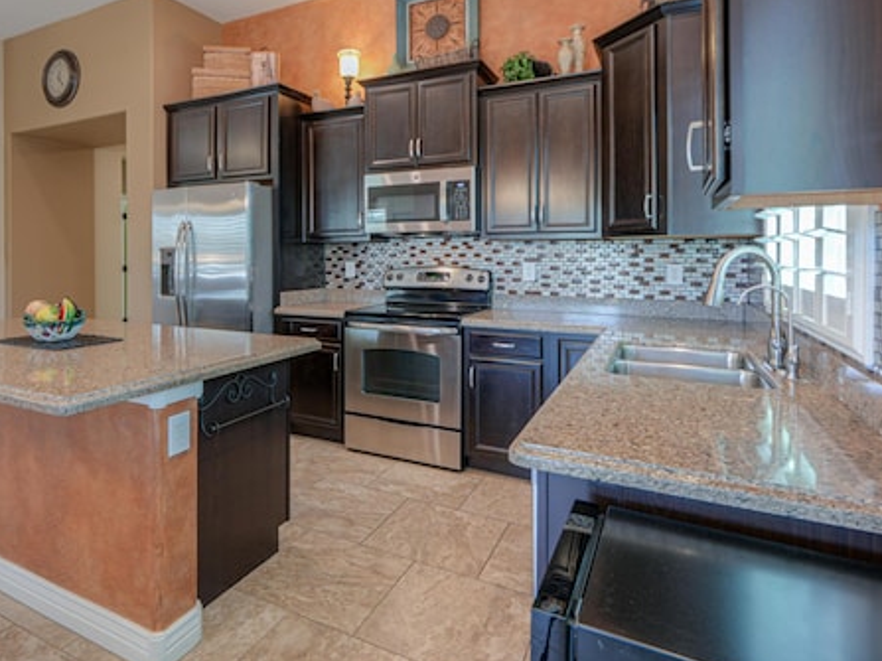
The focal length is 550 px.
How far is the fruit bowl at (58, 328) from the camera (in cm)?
211.9
